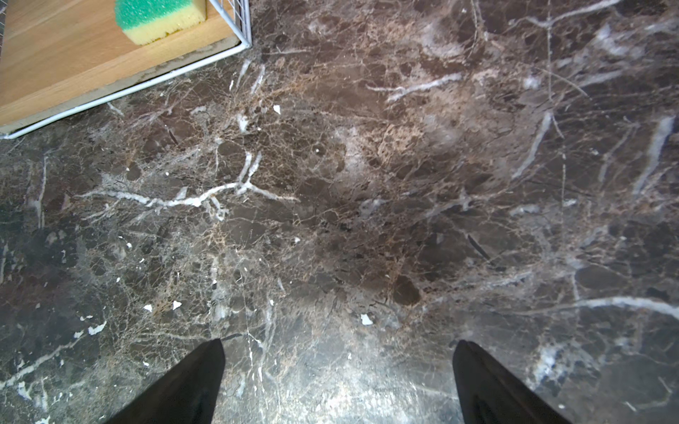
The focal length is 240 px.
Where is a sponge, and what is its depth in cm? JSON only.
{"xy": [147, 19], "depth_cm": 18.7}
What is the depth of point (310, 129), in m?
0.18
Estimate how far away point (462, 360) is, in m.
0.09
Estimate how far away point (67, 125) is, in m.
0.24
